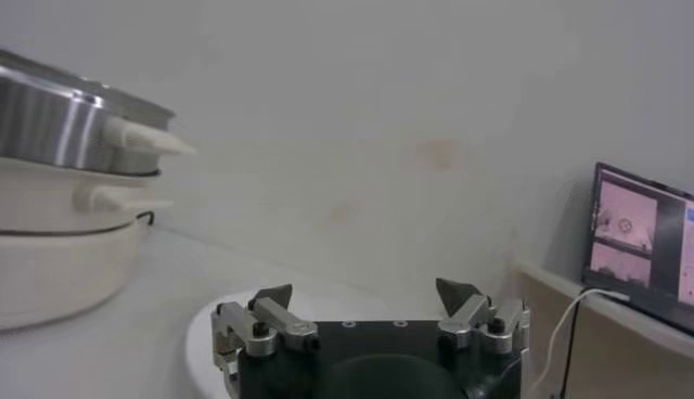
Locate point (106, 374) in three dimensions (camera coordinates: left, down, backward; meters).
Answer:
(0.200, 0.139, -0.291)

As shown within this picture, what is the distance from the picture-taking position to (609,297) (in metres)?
0.58

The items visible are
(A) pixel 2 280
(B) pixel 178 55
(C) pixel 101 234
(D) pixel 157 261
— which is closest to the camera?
(A) pixel 2 280

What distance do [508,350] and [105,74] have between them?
0.82 metres

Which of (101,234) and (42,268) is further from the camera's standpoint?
(101,234)

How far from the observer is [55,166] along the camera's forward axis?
0.28 metres

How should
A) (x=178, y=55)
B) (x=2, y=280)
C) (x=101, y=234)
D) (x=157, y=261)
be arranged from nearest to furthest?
(x=2, y=280) < (x=101, y=234) < (x=157, y=261) < (x=178, y=55)

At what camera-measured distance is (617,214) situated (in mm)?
719

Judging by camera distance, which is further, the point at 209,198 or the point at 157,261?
the point at 209,198

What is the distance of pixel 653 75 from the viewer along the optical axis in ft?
2.47

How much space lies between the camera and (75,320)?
0.35 meters

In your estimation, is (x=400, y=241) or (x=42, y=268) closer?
(x=42, y=268)

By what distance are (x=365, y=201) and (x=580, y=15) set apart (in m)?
0.58

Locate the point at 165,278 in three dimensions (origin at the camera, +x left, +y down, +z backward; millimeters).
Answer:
(259, 101, -498)

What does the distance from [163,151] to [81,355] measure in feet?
0.62

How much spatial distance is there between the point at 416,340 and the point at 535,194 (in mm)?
712

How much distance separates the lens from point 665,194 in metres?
0.75

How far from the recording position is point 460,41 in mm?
709

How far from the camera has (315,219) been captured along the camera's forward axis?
0.72 meters

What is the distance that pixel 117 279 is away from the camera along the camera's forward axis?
38.7 centimetres

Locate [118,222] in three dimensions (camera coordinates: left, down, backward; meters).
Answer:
(0.239, 0.017, -0.367)

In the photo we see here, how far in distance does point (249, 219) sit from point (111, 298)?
0.33 metres

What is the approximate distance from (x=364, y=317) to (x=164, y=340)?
1.060 ft
